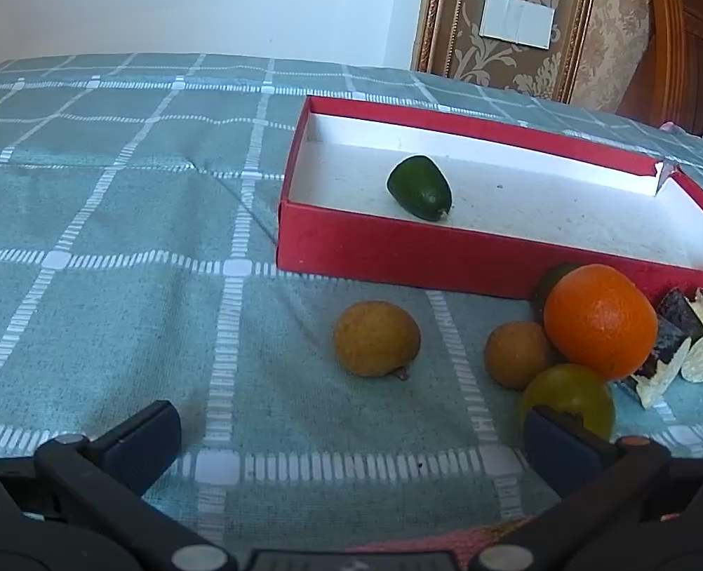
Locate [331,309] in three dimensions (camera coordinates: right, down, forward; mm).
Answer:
(-8, 10, 217)

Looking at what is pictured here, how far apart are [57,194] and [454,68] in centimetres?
79.4

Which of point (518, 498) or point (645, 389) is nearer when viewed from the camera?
point (518, 498)

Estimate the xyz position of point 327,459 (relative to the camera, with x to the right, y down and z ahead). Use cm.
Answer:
(-0.7, 5.3, 15.4)

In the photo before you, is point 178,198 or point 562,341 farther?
point 178,198

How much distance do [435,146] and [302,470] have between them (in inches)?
11.51

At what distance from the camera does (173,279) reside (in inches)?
8.47

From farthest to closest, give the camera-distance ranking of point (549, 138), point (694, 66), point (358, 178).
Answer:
1. point (694, 66)
2. point (549, 138)
3. point (358, 178)

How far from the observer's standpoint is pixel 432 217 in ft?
0.919

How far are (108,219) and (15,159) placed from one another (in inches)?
4.87

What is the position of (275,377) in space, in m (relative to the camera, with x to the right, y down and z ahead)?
(-0.027, 0.032, 0.180)

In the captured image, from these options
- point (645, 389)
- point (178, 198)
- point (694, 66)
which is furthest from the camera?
point (694, 66)

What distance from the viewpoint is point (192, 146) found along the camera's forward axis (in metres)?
0.342

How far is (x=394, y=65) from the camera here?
893mm

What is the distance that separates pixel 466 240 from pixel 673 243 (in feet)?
0.730

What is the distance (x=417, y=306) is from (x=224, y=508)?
0.125 metres

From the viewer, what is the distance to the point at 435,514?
0.142 metres

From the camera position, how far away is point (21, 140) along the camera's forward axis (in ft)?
1.050

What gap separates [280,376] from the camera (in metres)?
0.180

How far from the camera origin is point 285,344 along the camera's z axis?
7.68 inches

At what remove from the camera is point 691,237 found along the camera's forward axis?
0.350 m

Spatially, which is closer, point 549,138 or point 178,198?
point 178,198

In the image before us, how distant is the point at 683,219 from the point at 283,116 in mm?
347
